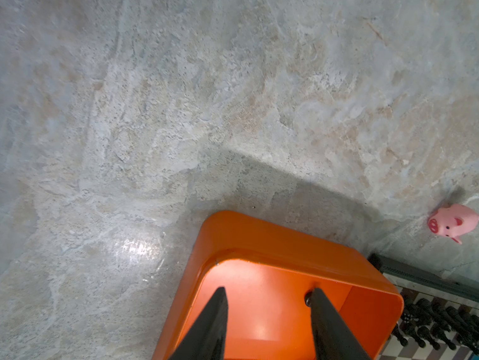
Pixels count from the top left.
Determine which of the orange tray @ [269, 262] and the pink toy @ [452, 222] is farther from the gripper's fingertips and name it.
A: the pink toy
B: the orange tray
A
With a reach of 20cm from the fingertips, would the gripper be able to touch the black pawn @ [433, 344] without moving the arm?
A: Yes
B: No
B
